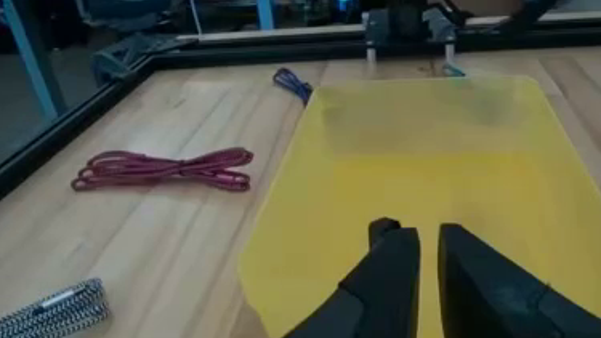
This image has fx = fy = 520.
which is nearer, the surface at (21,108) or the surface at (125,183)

surface at (125,183)

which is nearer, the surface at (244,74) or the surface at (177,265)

surface at (177,265)

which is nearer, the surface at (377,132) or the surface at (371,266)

surface at (371,266)

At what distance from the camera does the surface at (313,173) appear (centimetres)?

40.5

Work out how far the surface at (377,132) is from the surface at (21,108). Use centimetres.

331.4

